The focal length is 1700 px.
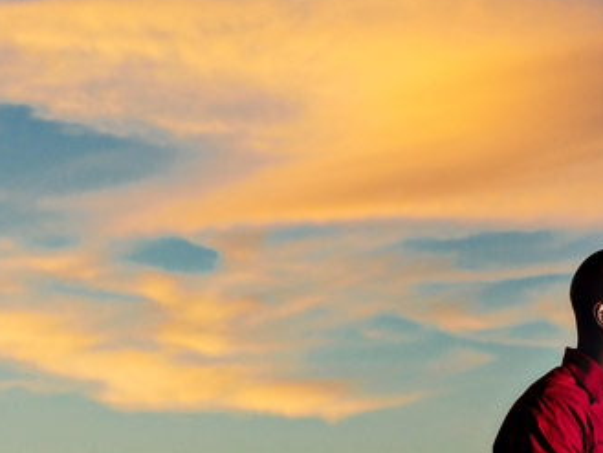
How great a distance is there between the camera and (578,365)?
7.34 meters

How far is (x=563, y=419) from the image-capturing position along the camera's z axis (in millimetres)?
7086

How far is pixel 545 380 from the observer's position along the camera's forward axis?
23.9 ft

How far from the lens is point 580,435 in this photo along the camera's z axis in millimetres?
7104

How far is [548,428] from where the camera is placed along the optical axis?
23.1 ft

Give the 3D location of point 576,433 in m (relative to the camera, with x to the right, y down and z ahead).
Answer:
(1.15, 0.86, 7.10)

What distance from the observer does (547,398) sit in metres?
7.15

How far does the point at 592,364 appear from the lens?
24.0 ft

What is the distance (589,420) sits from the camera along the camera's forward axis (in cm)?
713

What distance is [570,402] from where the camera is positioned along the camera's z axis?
7141mm
